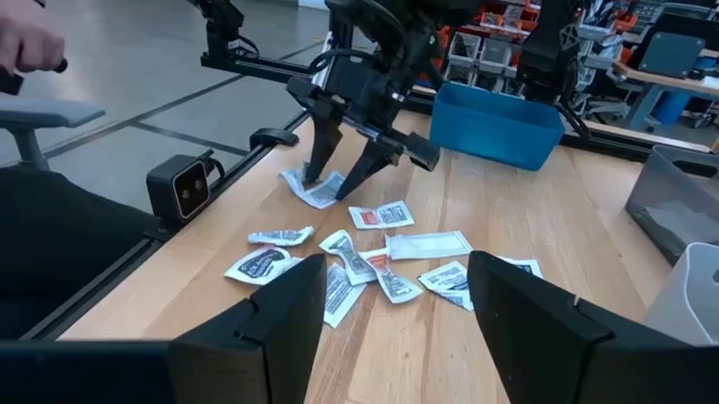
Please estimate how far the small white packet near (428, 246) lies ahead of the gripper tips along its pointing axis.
Estimated 219 mm.
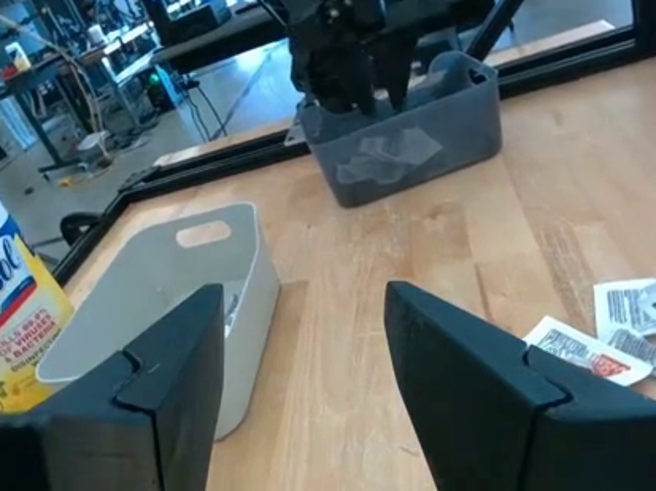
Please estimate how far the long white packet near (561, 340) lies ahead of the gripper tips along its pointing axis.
Estimated 164 mm.
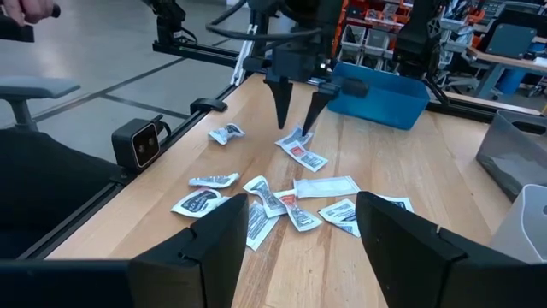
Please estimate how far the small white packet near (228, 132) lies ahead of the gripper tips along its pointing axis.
Estimated 306 mm.
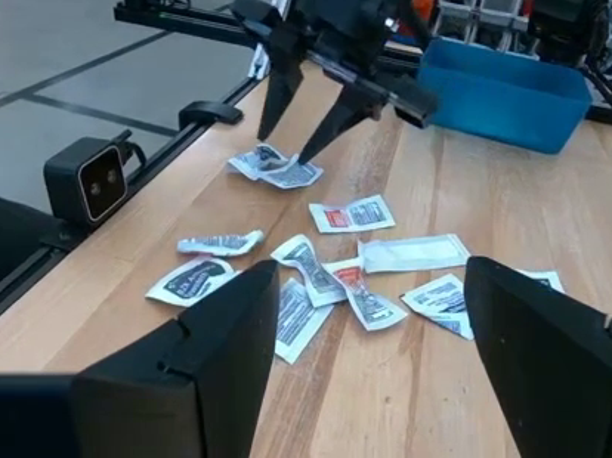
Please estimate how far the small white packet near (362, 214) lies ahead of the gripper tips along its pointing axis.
Estimated 259 mm.
